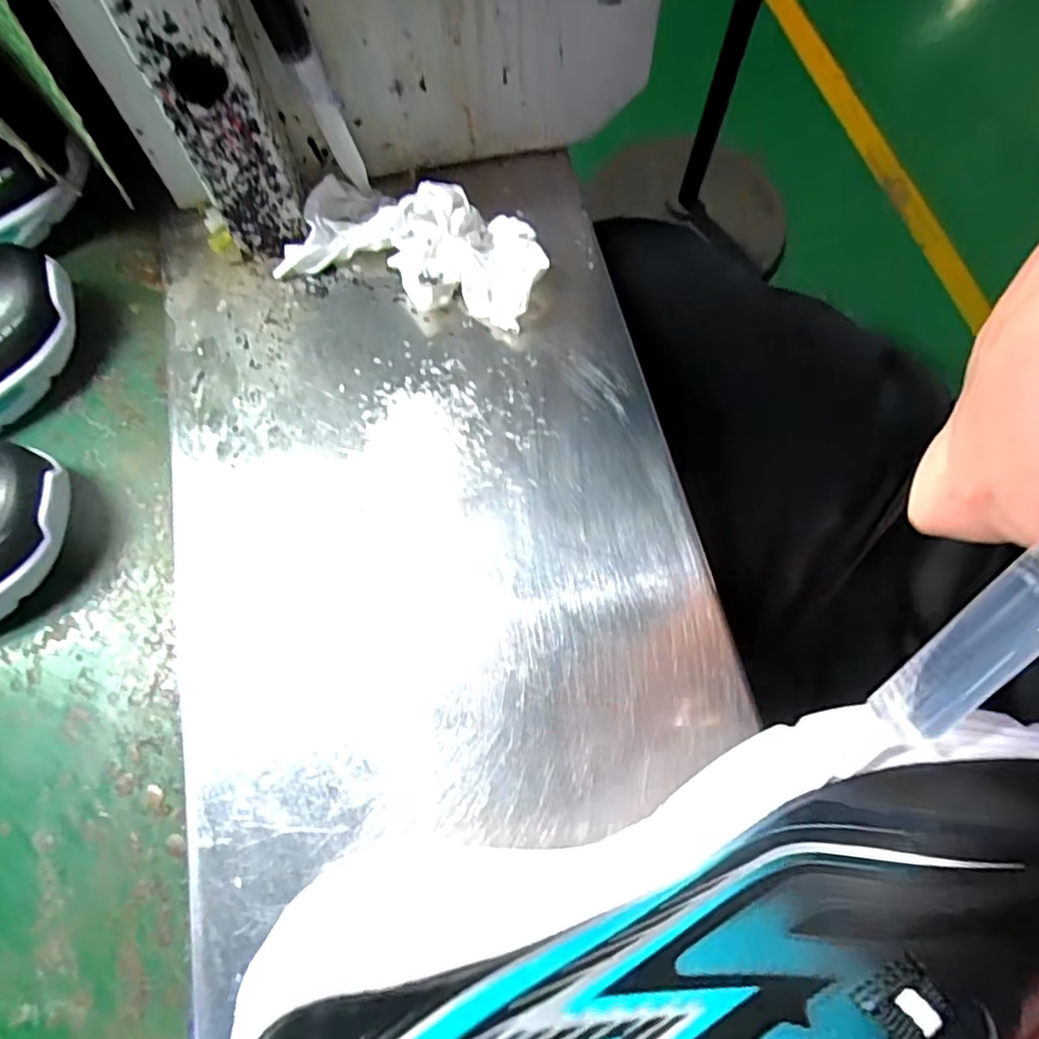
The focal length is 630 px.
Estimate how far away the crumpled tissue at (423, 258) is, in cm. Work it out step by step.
Endpoints: (304, 211), (549, 269)
Physical span ~ 12.9 cm
Span in pixels = sqrt((549 - 304)**2 + (269 - 211)**2) = 252 px
Depth = focal length * physical span / span in pixels = 630 * 12.9 / 252 = 32.2 cm
